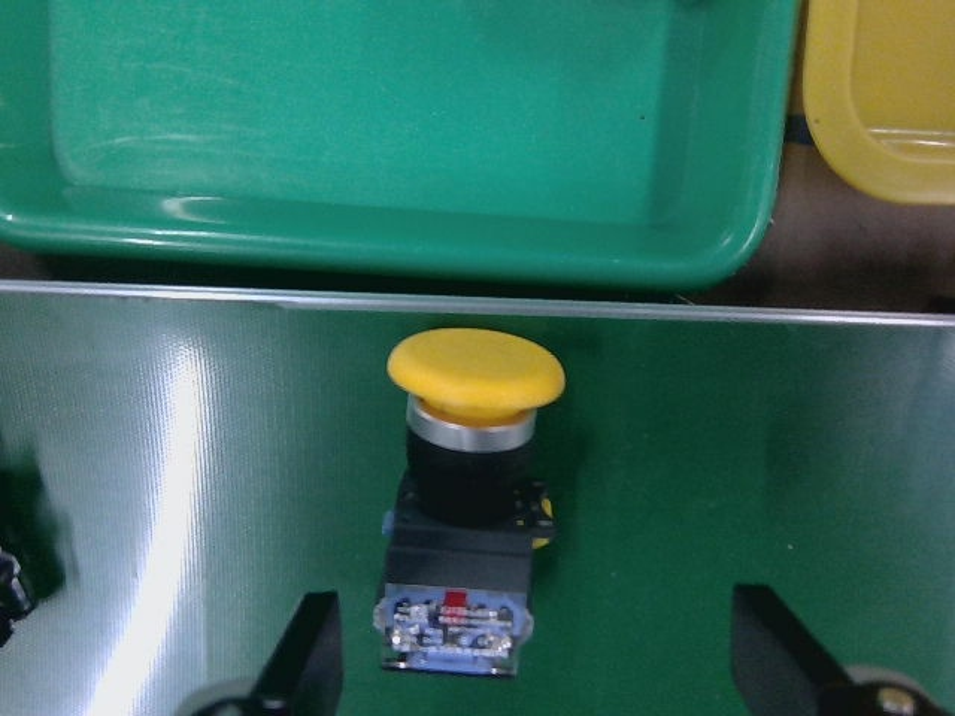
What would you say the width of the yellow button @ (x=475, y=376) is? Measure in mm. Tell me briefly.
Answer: The real width of the yellow button @ (x=475, y=376) is roughly 39 mm.
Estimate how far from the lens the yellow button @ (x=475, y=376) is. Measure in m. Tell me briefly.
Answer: The yellow button @ (x=475, y=376) appears at a camera distance of 0.150 m.
